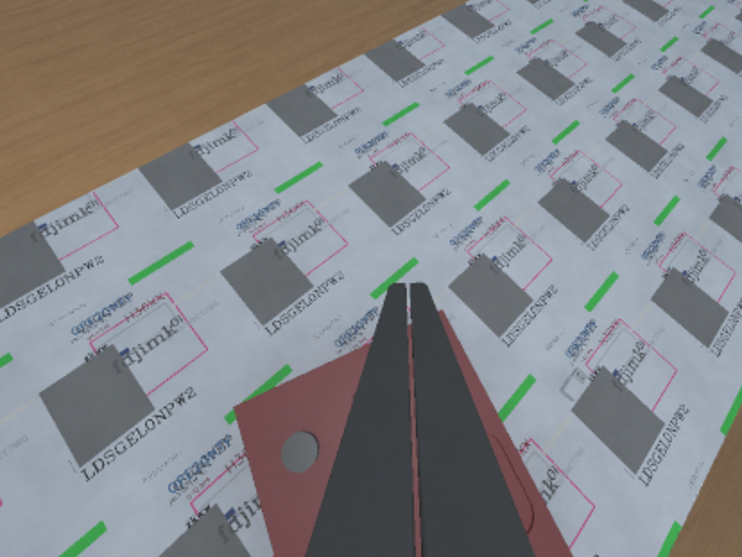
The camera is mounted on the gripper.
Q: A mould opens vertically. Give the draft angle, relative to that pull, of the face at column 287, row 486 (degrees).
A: 90
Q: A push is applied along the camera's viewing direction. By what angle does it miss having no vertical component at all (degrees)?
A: 70
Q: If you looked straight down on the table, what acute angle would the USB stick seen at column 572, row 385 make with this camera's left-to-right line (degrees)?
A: 45
